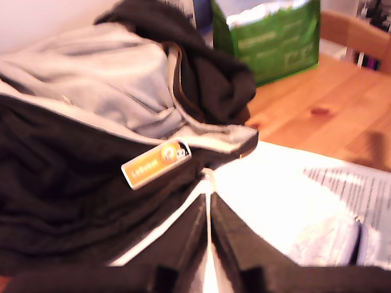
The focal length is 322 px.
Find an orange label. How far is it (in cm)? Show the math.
Position in the image: (156, 163)
Opposite edges: (126, 179), (187, 143)
Span in pixels = √((187 − 126)² + (179 − 143)²) = 71 px
Actual span ≈ 10.1 cm
Depth = focal length × actual span / span in pixels = 322 × 10.1 / 71 = 45.8 cm
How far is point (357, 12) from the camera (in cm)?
117.8
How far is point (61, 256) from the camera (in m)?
0.36
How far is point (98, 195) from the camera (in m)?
0.44
